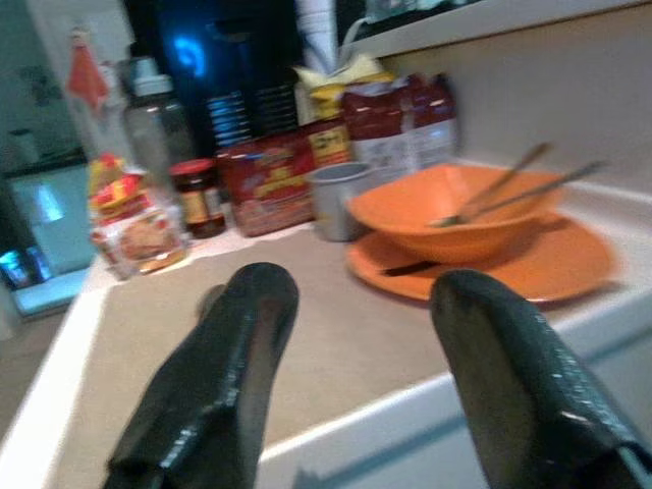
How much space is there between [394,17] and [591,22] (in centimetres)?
37.0

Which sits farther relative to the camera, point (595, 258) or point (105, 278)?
point (105, 278)

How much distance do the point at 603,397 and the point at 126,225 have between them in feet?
1.695

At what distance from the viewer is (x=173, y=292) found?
45.0cm

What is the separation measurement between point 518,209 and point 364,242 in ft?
0.499

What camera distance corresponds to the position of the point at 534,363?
6.4 cm

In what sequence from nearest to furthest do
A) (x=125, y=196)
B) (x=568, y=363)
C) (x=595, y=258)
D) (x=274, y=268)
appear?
(x=568, y=363) → (x=274, y=268) → (x=595, y=258) → (x=125, y=196)

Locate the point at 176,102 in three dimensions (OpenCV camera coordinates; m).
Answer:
(-0.225, -0.212, 0.610)

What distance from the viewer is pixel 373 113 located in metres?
0.564

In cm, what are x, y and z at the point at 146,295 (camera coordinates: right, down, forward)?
(-20.0, 5.5, 45.3)

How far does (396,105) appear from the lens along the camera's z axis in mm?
564

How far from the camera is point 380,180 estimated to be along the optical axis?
58.7 cm

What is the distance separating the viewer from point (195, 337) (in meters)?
0.070

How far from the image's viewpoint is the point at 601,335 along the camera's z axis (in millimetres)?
305

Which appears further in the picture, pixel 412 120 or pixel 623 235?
pixel 412 120

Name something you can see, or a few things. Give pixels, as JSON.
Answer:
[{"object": "blue glow", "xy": [188, 51]}]

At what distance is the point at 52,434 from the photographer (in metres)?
0.280

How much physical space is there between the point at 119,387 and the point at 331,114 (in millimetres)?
479
